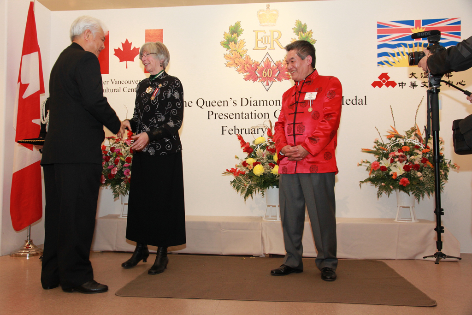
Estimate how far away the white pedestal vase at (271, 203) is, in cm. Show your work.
Edge pixels: (273, 186), (273, 220)
Real span ≈ 32.8 cm
Apparent span = 220 - 186 = 34 px
Focal length ≈ 350 px
Distance = focal length · real span / apparent span = 350 · 32.8 / 34 = 337.6 cm
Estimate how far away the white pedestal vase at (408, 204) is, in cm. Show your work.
Edge pixels: (403, 191), (403, 222)
Real span ≈ 28.2 cm
Apparent span = 222 - 191 = 31 px
Distance = focal length · real span / apparent span = 350 · 28.2 / 31 = 318.4 cm
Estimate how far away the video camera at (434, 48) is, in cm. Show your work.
Edge pixels: (439, 30), (410, 65)
Real span ≈ 31.1 cm
Apparent span = √((439 - 410)² + (65 - 30)²) = 45 px
Distance = focal length · real span / apparent span = 350 · 31.1 / 45 = 241.9 cm
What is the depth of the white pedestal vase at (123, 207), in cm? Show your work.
Edge pixels: (124, 195), (122, 218)
Real span ≈ 23.5 cm
Apparent span = √((124 - 122)² + (218 - 195)²) = 23 px
Distance = focal length · real span / apparent span = 350 · 23.5 / 23 = 357.6 cm
